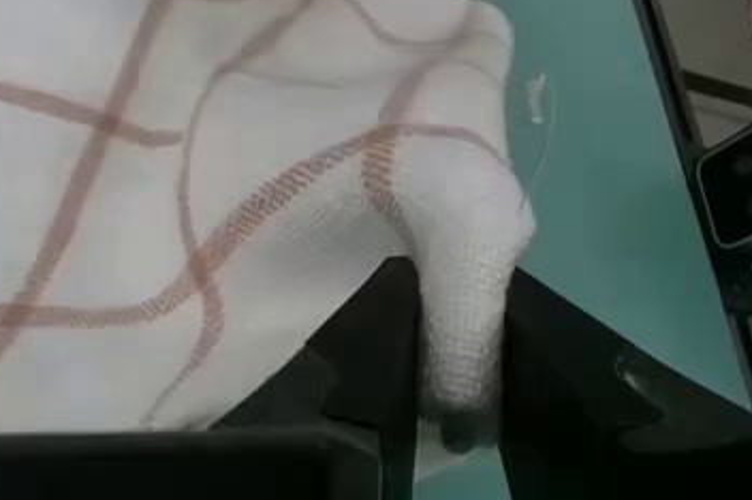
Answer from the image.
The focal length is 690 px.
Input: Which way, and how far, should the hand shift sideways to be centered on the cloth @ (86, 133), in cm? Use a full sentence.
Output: Compared with the fingertips, the cloth @ (86, 133) sits off to the side by 9.5 cm left.
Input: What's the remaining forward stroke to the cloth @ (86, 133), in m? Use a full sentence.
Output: Along the gripper's pointing direction, the cloth @ (86, 133) lies ahead of the fingertips by 0.092 m.
